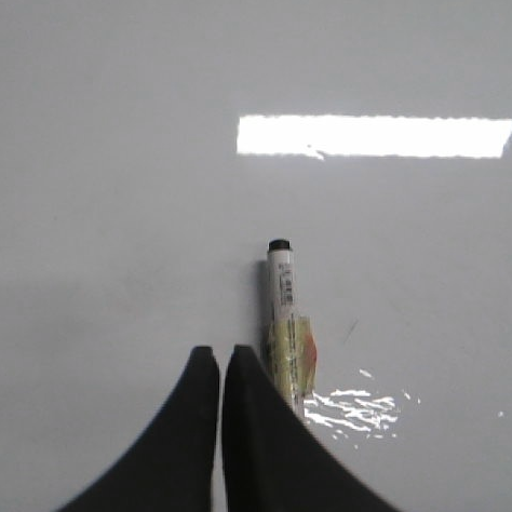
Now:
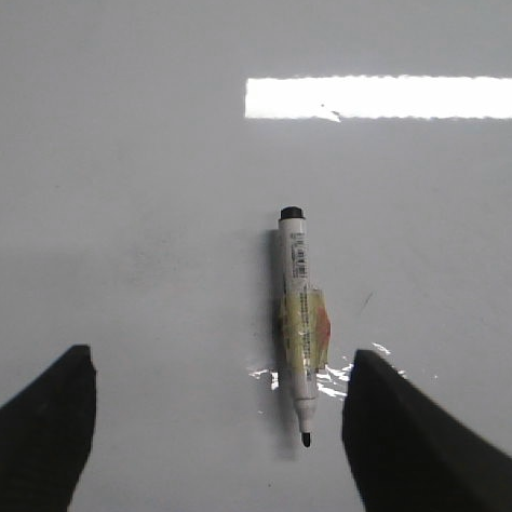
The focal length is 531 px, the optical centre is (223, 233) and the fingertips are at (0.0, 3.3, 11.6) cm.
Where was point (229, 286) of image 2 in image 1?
[219, 314]
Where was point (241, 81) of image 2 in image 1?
[233, 122]
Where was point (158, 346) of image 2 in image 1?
[149, 371]
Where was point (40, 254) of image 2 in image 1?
[36, 282]
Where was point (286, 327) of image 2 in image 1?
[274, 352]
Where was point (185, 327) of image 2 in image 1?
[176, 353]
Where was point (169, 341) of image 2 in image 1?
[160, 367]
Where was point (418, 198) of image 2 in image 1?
[401, 232]
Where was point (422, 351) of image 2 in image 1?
[406, 377]
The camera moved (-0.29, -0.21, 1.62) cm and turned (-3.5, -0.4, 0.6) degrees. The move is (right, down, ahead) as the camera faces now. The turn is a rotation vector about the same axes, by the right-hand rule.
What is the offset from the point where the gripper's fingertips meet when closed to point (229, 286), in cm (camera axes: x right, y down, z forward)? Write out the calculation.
Same point in image 1: (219, 314)
Lens distortion: small
Without the rotation = (219, 314) rotated by (3.5, 0.4, -0.6) degrees = (223, 281)
Disparity in x = 223 - 229 = -6 px, too small to triangulate
Depth by eye ≈ 31.9 cm
Right of the camera = (x - centre x) · depth / focal length = (229 - 223) · 31.9 / 531 = 0.4 cm
Down from the camera = (y - centre y) · depth / focal length = (286 - 233) · 31.9 / 531 = 3.2 cm
Offset = (right, down, depth) - fingertips = (0.4, 3.2, 31.9) - (0.0, 3.3, 11.6) = (0.4, -0.1, 20.3) cm
Between the fingers? no
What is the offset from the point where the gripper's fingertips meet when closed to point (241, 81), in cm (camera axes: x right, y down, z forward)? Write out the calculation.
Same point in image 1: (233, 122)
Lens distortion: small
Without the rotation = (233, 122) rotated by (3.5, 0.4, -0.6) degrees = (236, 88)
Disparity in y = 88 - 81 = 7 px, too small to triangulate
Depth by eye ≈ 34.1 cm
Right of the camera = (x - centre x) · depth / focal length = (241 - 223) · 34.1 / 531 = 1.2 cm
Down from the camera = (y - centre y) · depth / focal length = (81 - 233) · 34.1 / 531 = -9.8 cm
Offset = (right, down, depth) - fingertips = (1.2, -9.8, 34.1) - (0.0, 3.3, 11.6) = (1.2, -13.1, 22.5) cm
Between the fingers? no
